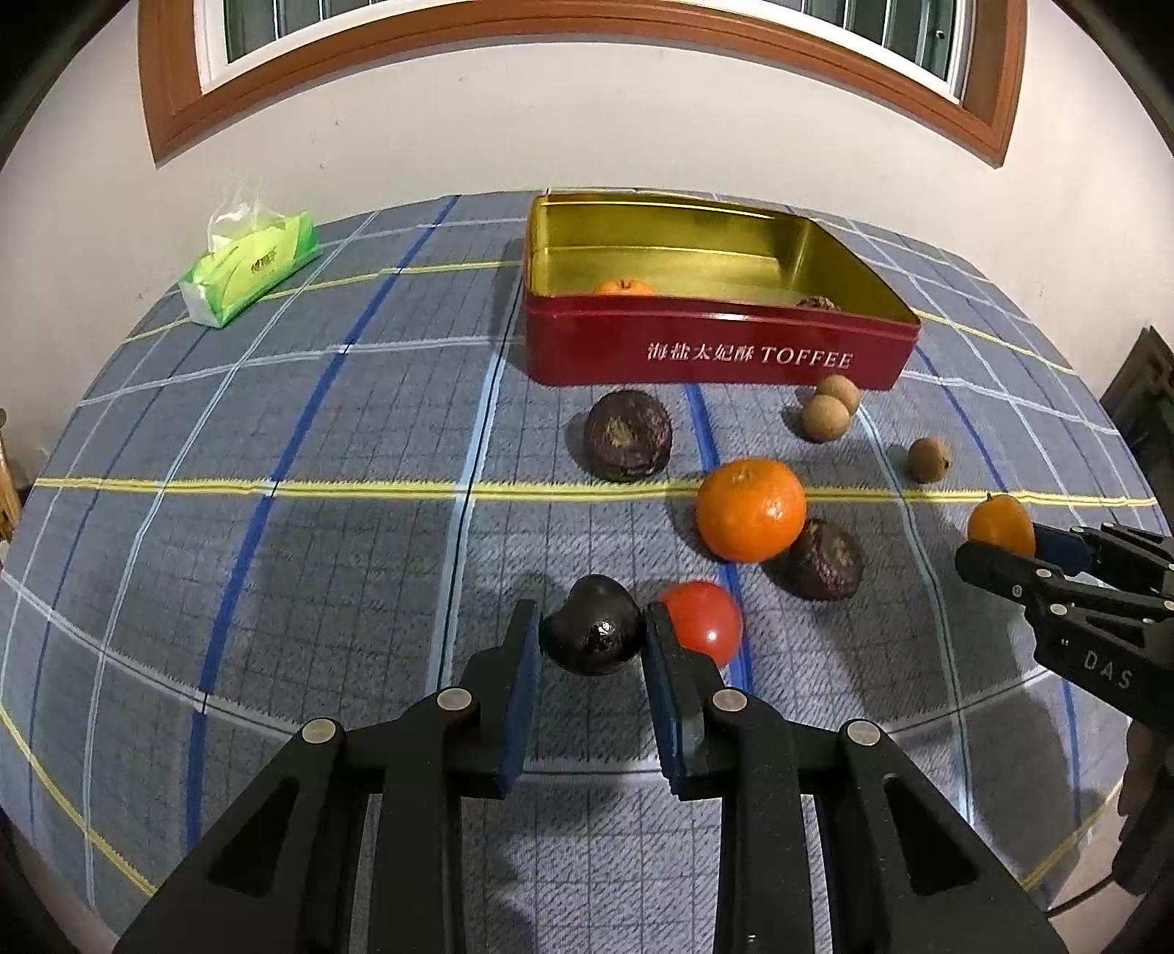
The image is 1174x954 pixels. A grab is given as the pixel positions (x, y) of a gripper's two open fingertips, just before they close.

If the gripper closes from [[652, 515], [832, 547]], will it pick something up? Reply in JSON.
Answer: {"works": false, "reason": "finger_hits_object"}

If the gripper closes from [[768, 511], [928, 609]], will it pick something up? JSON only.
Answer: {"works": false, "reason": "finger_hits_object"}

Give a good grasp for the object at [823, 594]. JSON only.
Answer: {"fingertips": [[685, 491], [864, 600]]}

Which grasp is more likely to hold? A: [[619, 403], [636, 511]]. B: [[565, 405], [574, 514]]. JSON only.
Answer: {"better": "A", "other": "slips"}

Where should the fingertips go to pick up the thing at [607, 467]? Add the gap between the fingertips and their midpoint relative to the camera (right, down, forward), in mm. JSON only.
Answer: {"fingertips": [[558, 443], [690, 460]], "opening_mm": 57, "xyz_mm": [15, -19, 192]}

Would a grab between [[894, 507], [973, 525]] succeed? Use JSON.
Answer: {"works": false, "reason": "misses"}

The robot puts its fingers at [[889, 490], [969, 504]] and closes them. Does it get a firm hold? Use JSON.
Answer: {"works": false, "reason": "misses"}

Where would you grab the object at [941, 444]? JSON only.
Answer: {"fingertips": [[892, 440], [951, 498]]}

